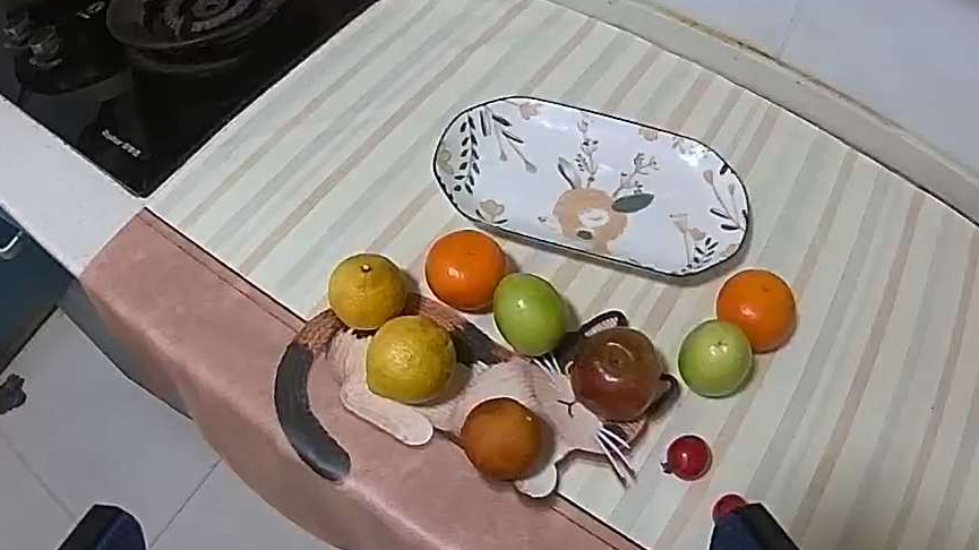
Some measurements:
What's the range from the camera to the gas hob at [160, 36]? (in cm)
The camera is 72.8 cm from the gas hob at [160, 36].
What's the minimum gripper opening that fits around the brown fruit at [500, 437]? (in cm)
roughly 5.7 cm
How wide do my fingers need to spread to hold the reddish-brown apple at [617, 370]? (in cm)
About 6.6 cm across.
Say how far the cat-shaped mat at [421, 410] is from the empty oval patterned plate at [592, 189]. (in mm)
Just about 249 mm.
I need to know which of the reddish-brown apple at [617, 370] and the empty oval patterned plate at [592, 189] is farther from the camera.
The more distant is the empty oval patterned plate.
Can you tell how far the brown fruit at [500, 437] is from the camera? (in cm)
Around 44.7 cm.
